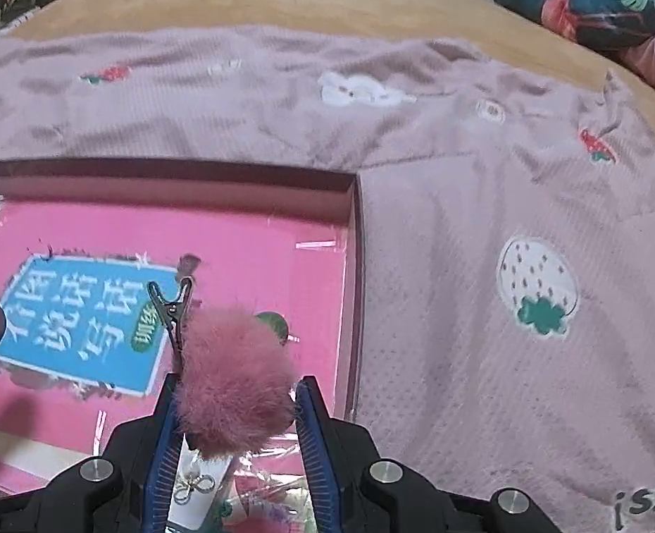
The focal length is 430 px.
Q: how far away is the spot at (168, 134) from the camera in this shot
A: About 33.1 cm
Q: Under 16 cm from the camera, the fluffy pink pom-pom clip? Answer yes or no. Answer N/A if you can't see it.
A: Yes
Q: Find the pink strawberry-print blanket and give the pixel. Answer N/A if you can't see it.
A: (560, 240)
